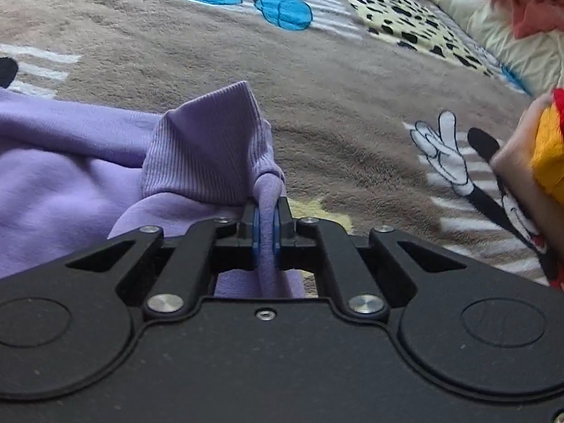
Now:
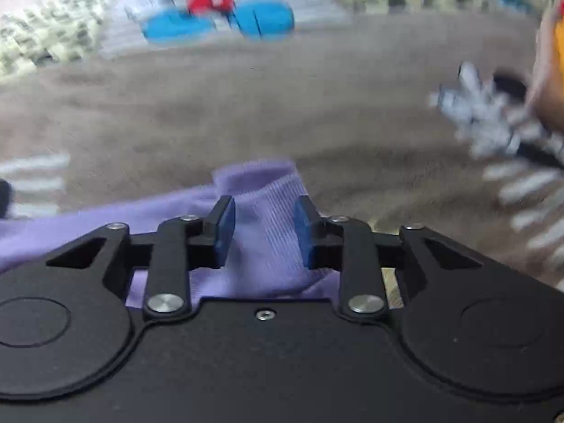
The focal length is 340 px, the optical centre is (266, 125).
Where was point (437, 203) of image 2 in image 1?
[380, 205]
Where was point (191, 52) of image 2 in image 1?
[213, 15]
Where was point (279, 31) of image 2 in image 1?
[295, 24]
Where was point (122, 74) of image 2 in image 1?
[147, 11]
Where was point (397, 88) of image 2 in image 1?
[379, 105]
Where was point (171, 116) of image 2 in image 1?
[179, 57]
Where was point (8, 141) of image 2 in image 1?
[26, 29]
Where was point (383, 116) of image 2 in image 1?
[359, 122]
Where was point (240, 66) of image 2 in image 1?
[251, 41]
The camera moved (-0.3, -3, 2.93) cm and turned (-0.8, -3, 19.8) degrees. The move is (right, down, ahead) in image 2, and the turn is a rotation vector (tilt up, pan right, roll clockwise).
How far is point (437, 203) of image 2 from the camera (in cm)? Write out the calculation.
In image 1: (380, 205)
Lens distortion: too large to triangulate
Depth by eye: about 19.6 cm
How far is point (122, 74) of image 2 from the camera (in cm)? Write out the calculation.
In image 1: (147, 11)
Lens distortion: too large to triangulate
Depth by eye: about 31.7 cm
